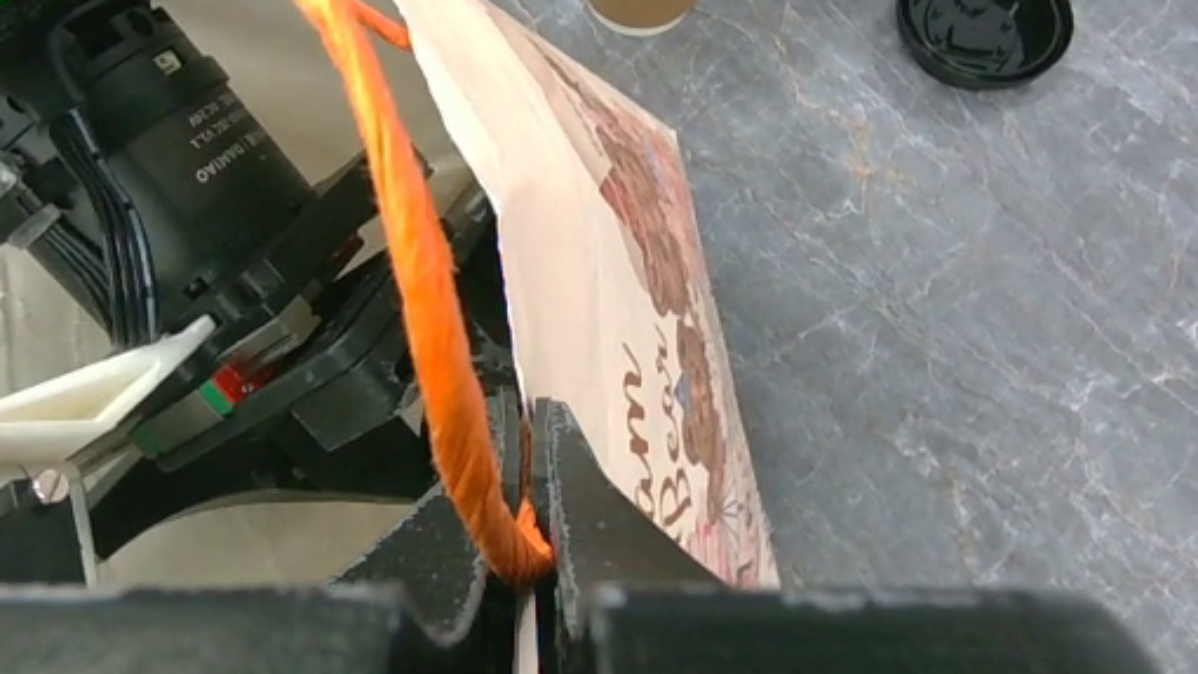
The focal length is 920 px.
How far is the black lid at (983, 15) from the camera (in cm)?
48.1
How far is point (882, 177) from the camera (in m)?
0.477
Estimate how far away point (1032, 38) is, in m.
0.490
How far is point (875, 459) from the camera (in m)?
0.437
